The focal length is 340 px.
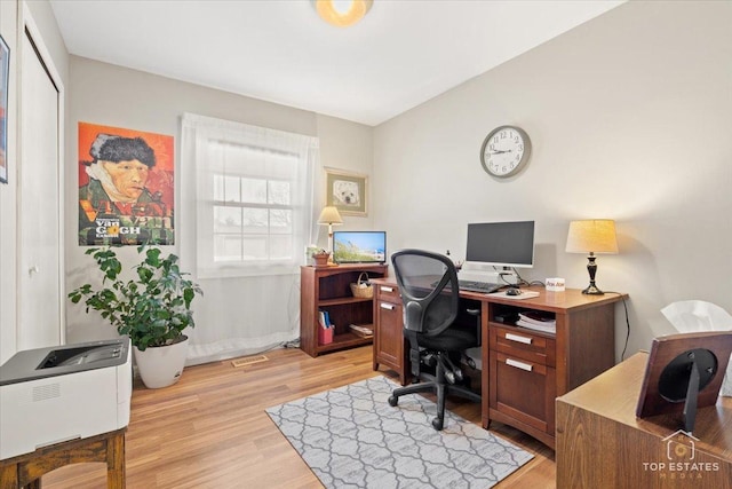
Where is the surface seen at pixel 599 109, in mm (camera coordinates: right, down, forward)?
(1474, -851, 2139)

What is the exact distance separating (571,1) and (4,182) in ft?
9.63

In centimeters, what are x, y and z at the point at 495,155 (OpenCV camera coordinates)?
(104, -71, 272)

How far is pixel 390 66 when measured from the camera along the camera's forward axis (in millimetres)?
2742

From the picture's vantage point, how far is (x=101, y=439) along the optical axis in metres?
1.08

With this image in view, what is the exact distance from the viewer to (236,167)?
10.5 feet

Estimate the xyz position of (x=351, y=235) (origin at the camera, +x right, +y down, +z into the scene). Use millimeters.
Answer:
(-152, -97, 3596)

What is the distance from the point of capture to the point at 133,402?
234cm

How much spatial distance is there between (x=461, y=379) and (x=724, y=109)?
6.71ft

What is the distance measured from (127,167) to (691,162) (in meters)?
3.78

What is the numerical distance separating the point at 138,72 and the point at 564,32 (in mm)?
3253

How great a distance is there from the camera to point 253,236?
3.29m

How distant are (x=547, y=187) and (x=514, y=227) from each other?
392 mm

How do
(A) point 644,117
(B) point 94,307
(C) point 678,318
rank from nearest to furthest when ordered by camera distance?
1. (C) point 678,318
2. (A) point 644,117
3. (B) point 94,307

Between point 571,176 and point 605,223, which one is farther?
point 571,176

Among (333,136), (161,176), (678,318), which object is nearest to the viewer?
(678,318)

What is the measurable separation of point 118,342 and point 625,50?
306cm

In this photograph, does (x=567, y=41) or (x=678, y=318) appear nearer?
(x=678, y=318)

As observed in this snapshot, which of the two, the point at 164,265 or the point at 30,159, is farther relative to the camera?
the point at 164,265

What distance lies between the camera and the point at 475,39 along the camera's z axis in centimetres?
236

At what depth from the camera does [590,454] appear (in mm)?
1021

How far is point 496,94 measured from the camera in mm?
2721

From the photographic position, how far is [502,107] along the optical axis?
268 centimetres
